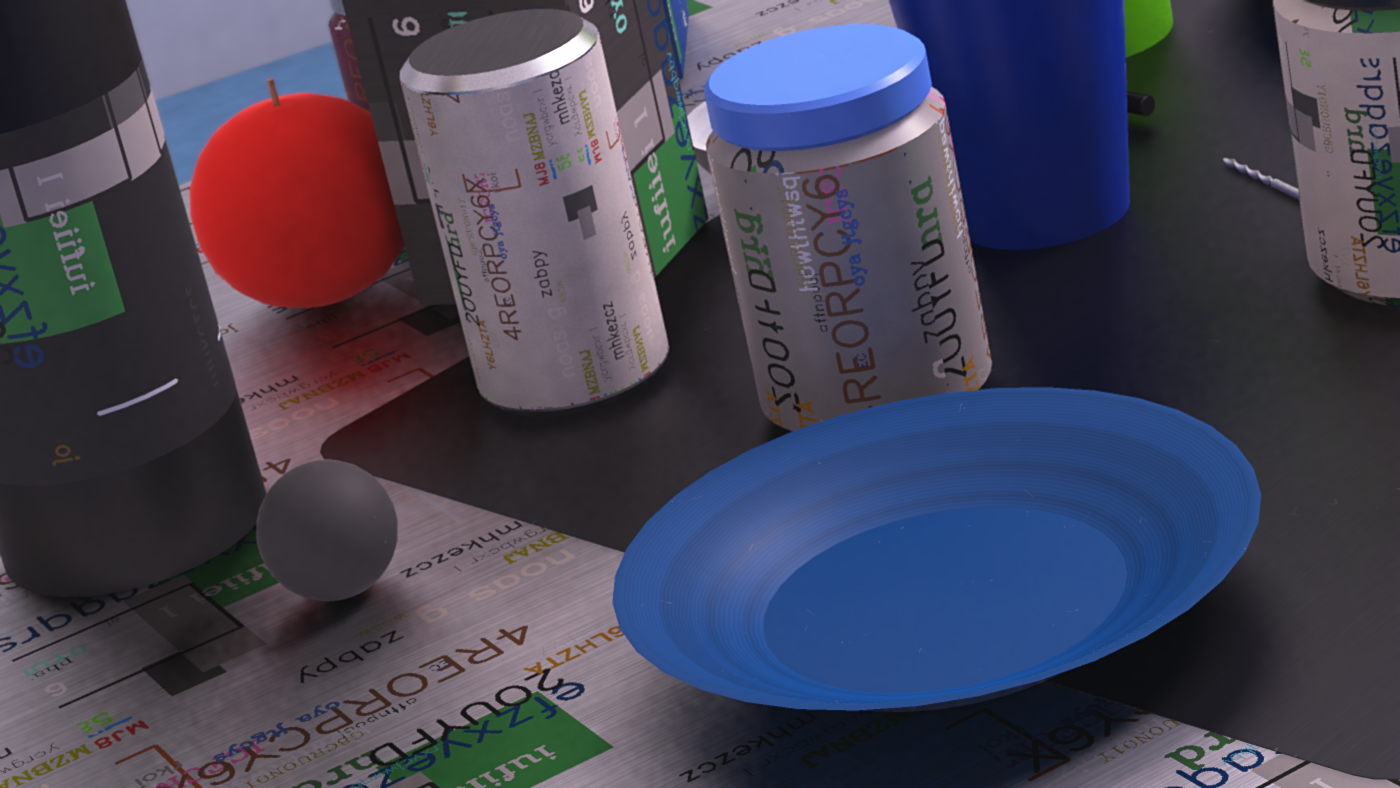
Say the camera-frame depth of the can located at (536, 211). It's 106.9 cm away.
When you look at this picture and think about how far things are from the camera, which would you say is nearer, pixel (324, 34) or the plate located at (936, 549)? Pretty sure it's the plate located at (936, 549).
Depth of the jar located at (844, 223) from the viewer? It's about 100.2 cm away.
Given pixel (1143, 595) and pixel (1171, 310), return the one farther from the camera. Pixel (1171, 310) is further.
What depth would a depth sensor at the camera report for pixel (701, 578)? Somewhere near 95.2 cm.
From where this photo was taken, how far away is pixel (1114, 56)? Roughly 113.2 cm from the viewpoint.
